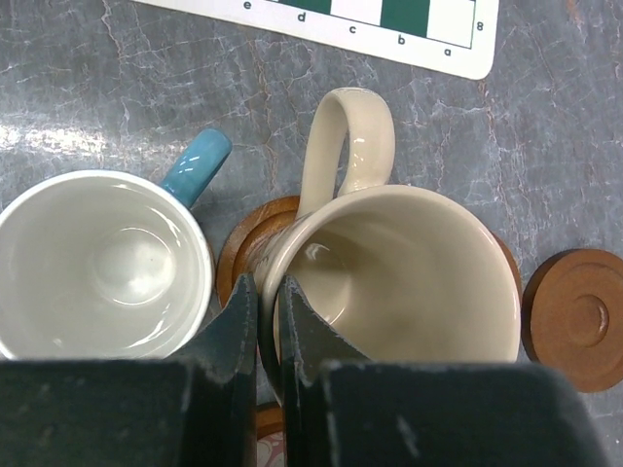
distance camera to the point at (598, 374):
34 cm
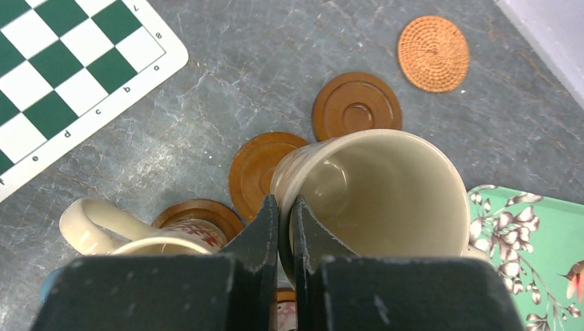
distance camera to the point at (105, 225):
21 cm
